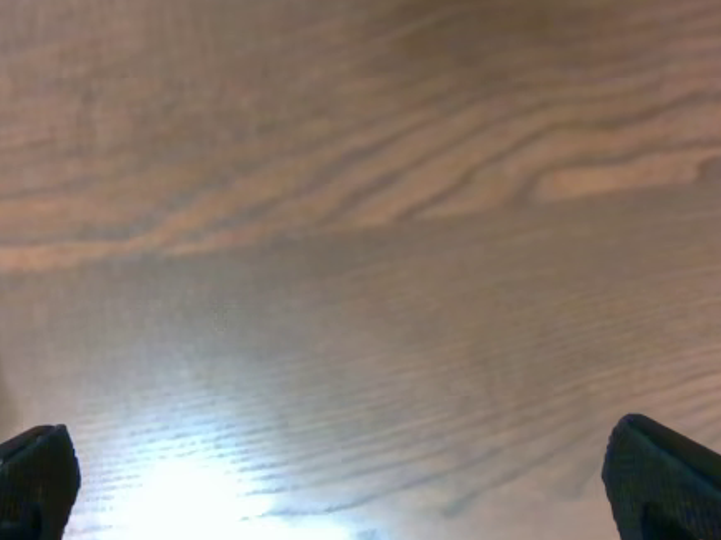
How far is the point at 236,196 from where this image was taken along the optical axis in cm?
31.6

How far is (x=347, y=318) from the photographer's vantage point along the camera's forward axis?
1.050 ft

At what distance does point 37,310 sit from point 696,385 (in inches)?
15.67

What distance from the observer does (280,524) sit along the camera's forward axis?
0.321 m

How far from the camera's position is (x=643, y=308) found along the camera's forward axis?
1.072 ft

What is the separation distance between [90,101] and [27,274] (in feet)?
0.361

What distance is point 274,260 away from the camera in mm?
318

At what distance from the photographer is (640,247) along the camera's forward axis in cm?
32.6

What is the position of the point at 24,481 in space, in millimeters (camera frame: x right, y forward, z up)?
(-51, 79, -32)

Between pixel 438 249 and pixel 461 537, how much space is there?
6.85 inches

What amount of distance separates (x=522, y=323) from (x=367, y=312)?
3.66 inches

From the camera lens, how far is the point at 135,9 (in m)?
0.312

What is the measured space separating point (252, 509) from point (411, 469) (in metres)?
0.099

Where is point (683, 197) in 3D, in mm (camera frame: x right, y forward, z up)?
(192, 326, 43)

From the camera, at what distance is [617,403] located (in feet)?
1.074

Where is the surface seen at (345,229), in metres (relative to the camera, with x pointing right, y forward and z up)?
(-0.009, 0.319, 0.024)

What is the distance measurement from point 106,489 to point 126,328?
98 millimetres

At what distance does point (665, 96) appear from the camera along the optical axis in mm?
325
